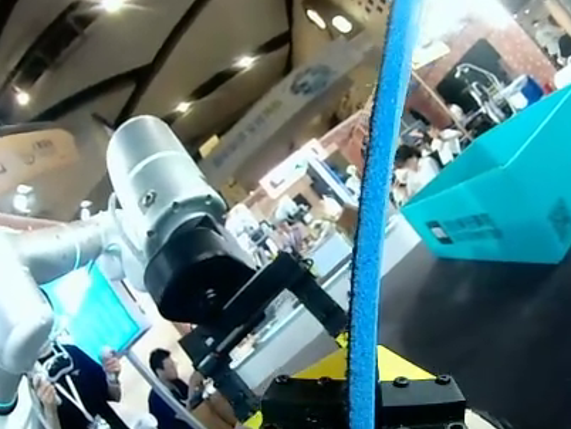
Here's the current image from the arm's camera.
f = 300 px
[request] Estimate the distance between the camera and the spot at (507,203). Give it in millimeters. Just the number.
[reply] 275
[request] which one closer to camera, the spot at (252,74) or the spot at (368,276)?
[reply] spot at (368,276)
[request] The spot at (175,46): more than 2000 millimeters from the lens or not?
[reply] Yes.
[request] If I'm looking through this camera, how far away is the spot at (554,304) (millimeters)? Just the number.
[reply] 199
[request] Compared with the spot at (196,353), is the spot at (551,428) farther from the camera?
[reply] No.
